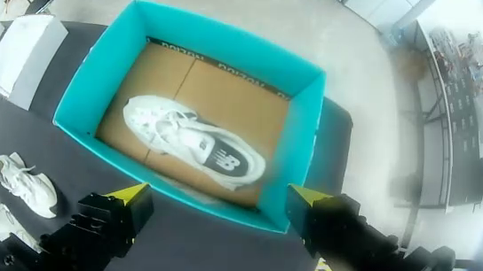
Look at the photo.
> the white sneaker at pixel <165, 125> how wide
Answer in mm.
74
